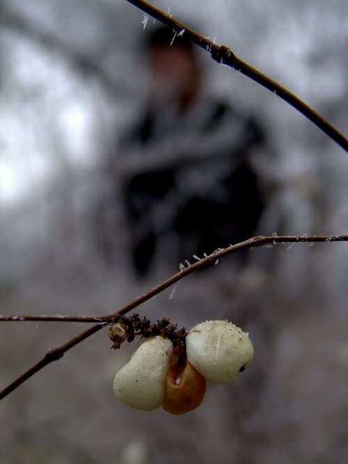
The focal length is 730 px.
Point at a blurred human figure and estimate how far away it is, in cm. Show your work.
Pixel: (186, 164)
Opposite edges: (182, 35), (191, 258)
Span in the image = √((191 - 182)² + (258 - 35)²) = 223 px
Real span ≈ 80.0 cm
Distance from the camera = focal length · real span / span in the image = 730 · 80.0 / 223 = 261.9 cm
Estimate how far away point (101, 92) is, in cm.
283.4
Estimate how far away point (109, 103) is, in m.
2.84
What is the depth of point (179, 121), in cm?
266.1
